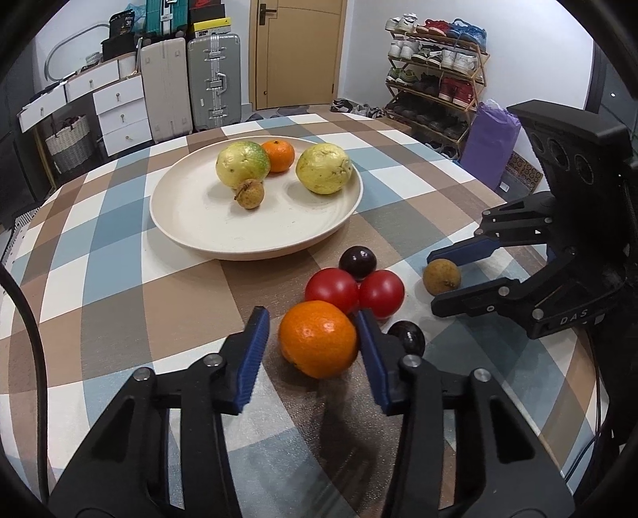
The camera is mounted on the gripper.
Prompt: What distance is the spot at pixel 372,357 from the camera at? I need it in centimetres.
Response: 8.8 cm.

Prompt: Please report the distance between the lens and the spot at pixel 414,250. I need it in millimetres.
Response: 197 mm.

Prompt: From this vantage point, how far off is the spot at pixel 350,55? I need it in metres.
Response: 1.837 m.

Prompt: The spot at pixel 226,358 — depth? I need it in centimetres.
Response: 8.0 cm.

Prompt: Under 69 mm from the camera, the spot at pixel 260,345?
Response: No.

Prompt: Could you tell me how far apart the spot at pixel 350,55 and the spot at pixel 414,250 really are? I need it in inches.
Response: 99.7 in.

